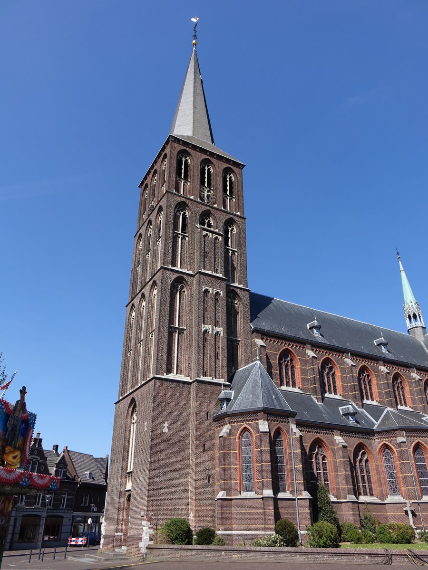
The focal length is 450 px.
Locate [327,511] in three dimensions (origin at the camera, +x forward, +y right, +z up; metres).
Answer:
(24.58, 6.24, -12.41)

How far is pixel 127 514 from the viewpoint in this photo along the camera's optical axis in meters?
27.2

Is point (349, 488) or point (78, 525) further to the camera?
point (78, 525)

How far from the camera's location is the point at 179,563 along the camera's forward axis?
19531 mm

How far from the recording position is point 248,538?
71.1ft

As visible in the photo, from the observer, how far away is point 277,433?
24.8 m

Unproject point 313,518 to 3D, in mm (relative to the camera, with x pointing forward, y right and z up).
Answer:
(23828, 5263, -12432)

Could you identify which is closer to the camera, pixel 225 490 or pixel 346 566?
pixel 346 566

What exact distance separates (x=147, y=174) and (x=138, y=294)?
12.0 meters

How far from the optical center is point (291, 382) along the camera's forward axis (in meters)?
31.9

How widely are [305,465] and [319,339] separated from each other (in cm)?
1152

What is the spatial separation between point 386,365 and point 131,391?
21408mm

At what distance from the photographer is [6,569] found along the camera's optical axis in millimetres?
21438

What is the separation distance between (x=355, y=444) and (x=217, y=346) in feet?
35.9

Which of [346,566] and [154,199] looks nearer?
[346,566]

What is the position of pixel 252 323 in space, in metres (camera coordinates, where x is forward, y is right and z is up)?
(32.25, 2.75, -2.75)

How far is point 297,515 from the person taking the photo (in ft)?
74.3

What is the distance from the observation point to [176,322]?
29.3 m

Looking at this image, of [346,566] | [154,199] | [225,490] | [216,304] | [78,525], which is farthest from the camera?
[78,525]

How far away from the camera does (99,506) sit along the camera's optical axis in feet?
176

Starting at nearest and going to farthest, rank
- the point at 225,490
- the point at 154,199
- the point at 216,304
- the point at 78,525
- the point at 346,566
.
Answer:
the point at 346,566 → the point at 225,490 → the point at 216,304 → the point at 154,199 → the point at 78,525

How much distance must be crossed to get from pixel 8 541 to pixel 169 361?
27.1 metres

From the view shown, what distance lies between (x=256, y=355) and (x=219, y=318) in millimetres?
3586
